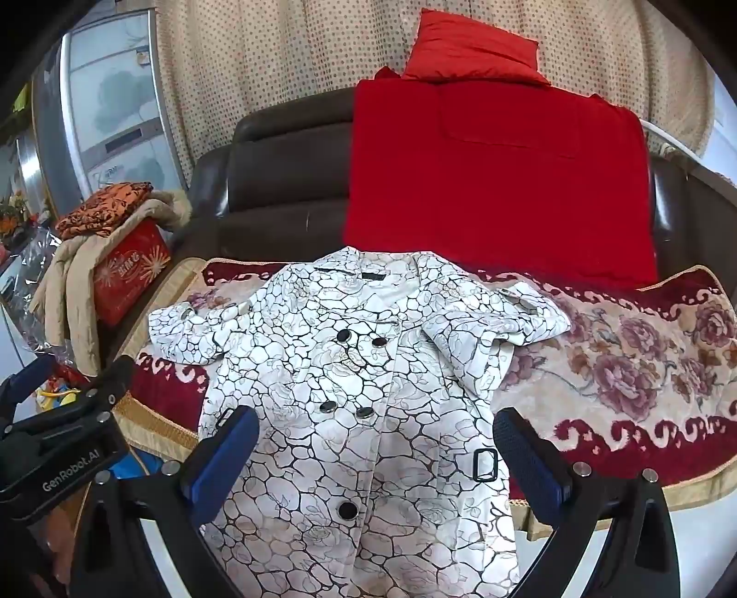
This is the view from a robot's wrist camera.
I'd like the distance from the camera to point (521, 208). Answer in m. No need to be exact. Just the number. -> 0.61
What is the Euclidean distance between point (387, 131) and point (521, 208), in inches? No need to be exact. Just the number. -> 16
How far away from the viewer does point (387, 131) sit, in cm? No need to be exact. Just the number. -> 63
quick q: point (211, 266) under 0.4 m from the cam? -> No.
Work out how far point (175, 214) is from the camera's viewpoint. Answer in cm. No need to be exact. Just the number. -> 70
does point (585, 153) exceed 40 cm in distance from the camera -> Yes.
